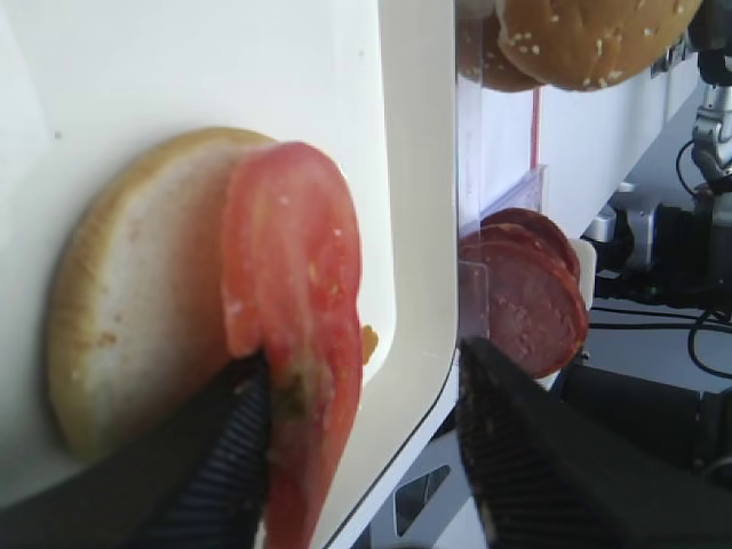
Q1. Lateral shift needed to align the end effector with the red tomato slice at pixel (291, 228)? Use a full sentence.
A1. I need to move sideways to line up with the red tomato slice at pixel (291, 228), and the move is 17 mm to the left.

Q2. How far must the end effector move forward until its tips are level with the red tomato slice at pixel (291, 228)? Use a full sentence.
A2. For the fingertips to be even with the red tomato slice at pixel (291, 228), the arm must advance 5 mm.

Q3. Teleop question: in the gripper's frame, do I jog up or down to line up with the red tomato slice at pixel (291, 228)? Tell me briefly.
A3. It's up in the gripper's frame.

